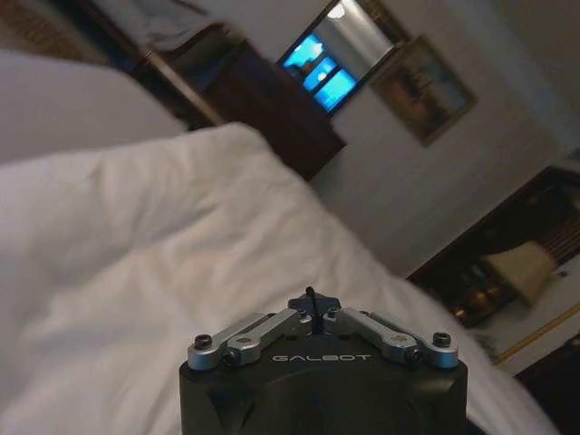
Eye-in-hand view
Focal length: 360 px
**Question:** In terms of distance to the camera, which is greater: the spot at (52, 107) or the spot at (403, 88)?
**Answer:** spot at (403, 88)

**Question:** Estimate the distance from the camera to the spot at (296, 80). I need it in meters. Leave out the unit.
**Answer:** 3.18

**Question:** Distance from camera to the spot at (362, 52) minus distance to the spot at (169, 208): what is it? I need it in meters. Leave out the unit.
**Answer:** 2.55

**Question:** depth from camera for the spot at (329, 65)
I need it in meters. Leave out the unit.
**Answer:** 3.14

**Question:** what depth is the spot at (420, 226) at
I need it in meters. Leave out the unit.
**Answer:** 3.61

